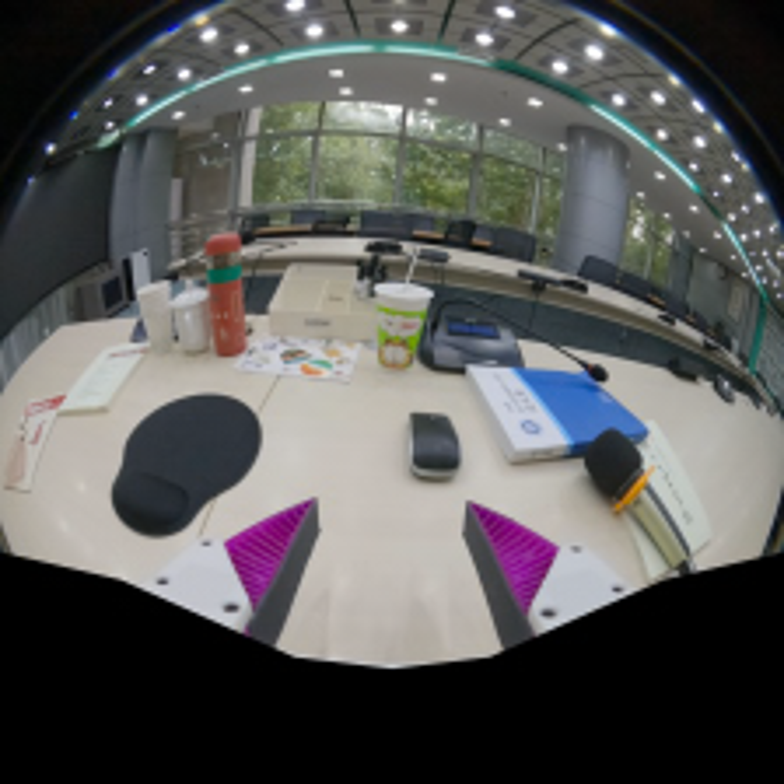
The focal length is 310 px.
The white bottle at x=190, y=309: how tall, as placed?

I'd say 12.1 centimetres.

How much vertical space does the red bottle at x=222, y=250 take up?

It's 20.7 centimetres tall.

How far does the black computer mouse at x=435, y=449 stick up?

Its top is 3.1 centimetres up.

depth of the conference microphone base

About 54.5 centimetres from the camera.

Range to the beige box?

Maybe 60.1 centimetres.

